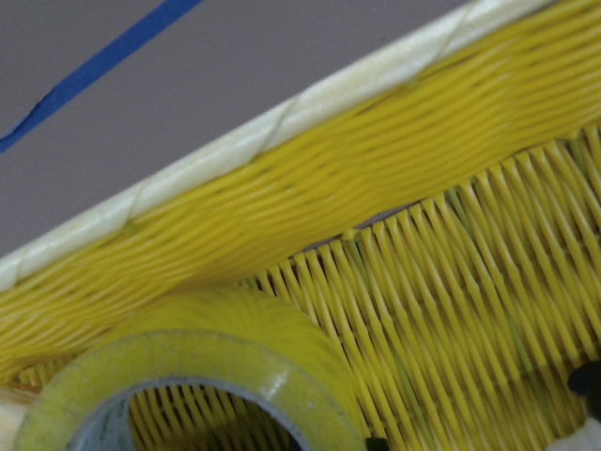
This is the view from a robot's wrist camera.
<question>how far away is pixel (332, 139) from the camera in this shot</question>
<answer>12.7 centimetres from the camera.</answer>
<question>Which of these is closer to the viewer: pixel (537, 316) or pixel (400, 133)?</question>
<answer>pixel (400, 133)</answer>
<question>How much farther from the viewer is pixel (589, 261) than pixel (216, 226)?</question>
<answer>Close to 2.5 centimetres.</answer>
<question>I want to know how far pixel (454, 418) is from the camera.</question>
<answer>It's 17.7 centimetres away.</answer>
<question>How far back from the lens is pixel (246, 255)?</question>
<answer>The depth is 16.6 centimetres.</answer>
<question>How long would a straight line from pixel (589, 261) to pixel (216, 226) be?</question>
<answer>They're about 14.2 centimetres apart.</answer>
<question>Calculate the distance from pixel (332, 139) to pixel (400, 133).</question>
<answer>2.2 centimetres</answer>
